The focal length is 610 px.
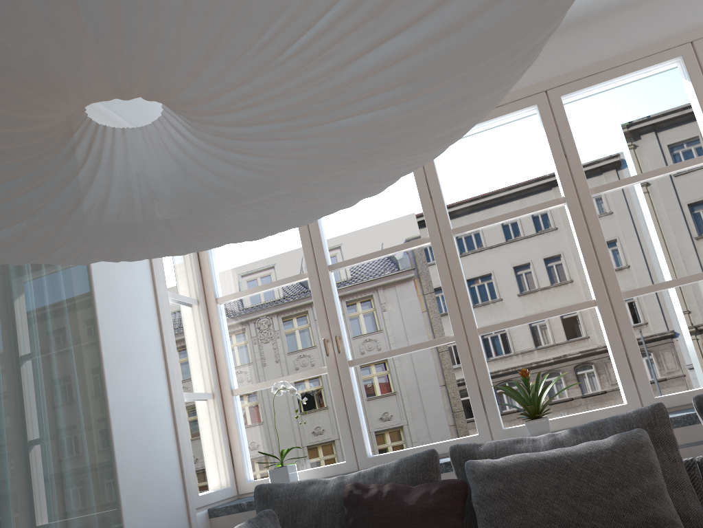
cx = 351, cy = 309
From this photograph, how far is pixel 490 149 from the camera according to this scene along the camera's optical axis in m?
27.3

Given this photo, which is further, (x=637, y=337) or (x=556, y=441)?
(x=637, y=337)

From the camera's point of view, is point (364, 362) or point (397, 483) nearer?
point (397, 483)

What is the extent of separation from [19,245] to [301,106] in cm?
61

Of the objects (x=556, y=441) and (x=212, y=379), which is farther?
(x=212, y=379)

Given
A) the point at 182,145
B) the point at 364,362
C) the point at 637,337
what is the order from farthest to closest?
the point at 637,337
the point at 364,362
the point at 182,145

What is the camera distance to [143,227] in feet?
3.66

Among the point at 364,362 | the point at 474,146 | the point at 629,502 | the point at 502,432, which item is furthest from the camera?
the point at 474,146

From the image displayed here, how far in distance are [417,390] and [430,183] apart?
57.0 m

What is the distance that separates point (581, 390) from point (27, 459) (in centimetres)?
5604

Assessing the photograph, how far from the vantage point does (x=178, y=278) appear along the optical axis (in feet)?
122

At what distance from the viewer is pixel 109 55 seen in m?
0.66

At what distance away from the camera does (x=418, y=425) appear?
193ft

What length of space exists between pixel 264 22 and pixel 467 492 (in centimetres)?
200

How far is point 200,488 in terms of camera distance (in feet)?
193

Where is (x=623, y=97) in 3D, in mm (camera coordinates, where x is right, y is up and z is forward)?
(10844, 8424, 24186)

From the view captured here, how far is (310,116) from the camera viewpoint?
868mm

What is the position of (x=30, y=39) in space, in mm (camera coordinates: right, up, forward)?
(-323, 272, 611)

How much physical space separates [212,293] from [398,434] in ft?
189

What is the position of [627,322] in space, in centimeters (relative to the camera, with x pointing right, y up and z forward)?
(128, -6, 282)

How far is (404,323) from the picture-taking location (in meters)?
60.4

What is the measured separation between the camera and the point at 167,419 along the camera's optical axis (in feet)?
9.28

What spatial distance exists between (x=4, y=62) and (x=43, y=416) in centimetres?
177
